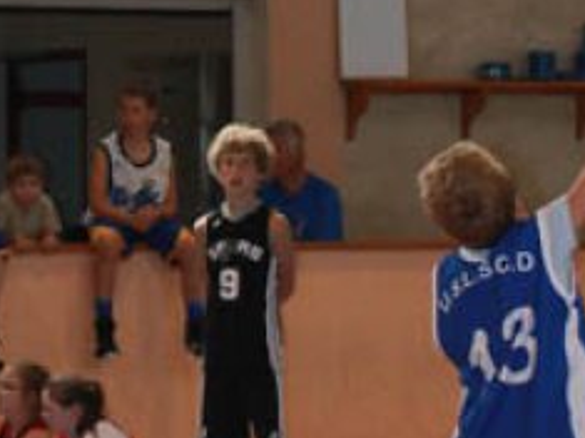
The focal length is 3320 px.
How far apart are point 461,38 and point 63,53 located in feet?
8.52

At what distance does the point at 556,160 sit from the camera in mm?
22037

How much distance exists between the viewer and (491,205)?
27.6 feet

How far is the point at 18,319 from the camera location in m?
18.4

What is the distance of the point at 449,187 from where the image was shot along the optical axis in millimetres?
8416

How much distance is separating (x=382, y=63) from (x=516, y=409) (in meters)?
12.9

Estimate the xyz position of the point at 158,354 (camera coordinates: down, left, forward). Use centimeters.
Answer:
(77, 76, 1878)

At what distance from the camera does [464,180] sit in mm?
8394

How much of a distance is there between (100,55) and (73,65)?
10.1 inches

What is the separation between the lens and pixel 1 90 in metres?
22.2

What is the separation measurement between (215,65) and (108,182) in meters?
3.01

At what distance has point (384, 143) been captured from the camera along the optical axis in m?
21.4

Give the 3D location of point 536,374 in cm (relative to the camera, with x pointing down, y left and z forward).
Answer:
(39, -61, 846)

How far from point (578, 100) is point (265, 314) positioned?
794cm

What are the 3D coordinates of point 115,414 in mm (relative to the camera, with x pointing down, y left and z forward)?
(1096, 990, 18611)

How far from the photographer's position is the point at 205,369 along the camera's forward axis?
581 inches

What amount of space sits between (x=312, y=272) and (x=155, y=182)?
1.13 metres

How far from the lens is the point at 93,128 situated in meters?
22.0
